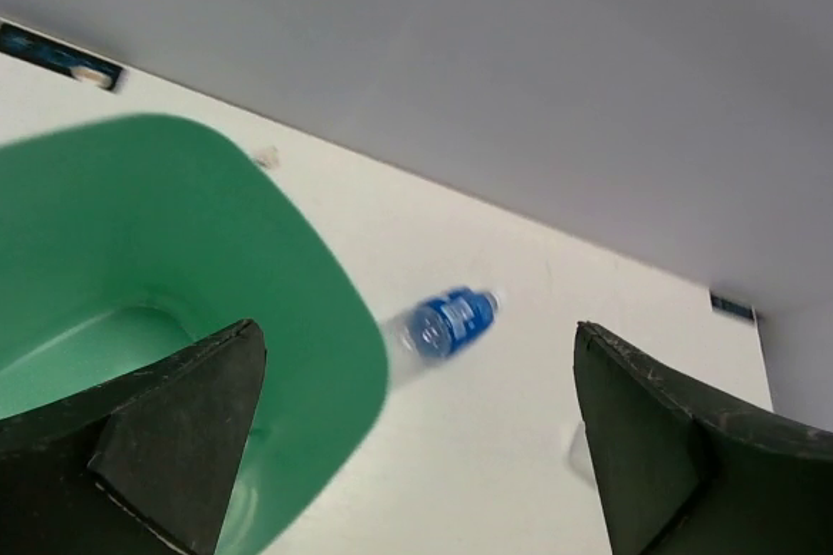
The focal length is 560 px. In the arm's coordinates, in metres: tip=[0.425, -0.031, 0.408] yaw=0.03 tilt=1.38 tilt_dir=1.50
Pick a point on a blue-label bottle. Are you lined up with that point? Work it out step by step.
Blue-label bottle: pixel (444, 323)
Going straight down, the gripper lands at: (195, 480)
Gap right in the picture: about 0.198 m
Gap up in the picture: about 0.156 m
Picture right, in the arm's axes = (cos(yaw), sin(yaw)) = (cos(0.03), sin(0.03)) = (1.000, 0.030)
Picture up, in the arm's axes = (-sin(yaw), cos(yaw)) = (-0.030, 1.000)
Move = gap right * picture right + gap up * picture up = 0.198 * (1.000, 0.030) + 0.156 * (-0.030, 1.000) = (0.193, 0.162) m
Goal = tip + move = (0.425, -0.031) + (0.193, 0.162) = (0.618, 0.131) m
Length of the move = sqrt(0.193^2 + 0.162^2) = 0.252 m
Lined up (within 0.02 m)? 0.252 >= 0.02, so no
